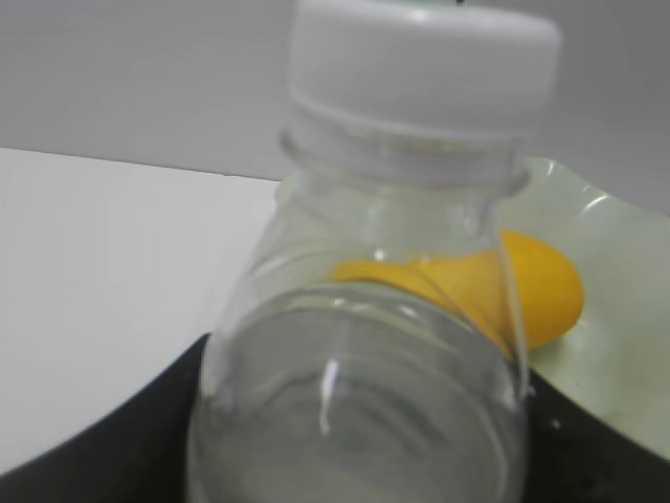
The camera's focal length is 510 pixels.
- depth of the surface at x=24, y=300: 0.244 m
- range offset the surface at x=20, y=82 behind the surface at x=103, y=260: 0.062 m
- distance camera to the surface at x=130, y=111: 0.341 m
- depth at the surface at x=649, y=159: 0.336 m
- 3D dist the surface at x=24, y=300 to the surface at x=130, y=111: 0.148 m
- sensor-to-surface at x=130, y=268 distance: 0.269 m
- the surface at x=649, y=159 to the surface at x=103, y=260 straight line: 0.337 m
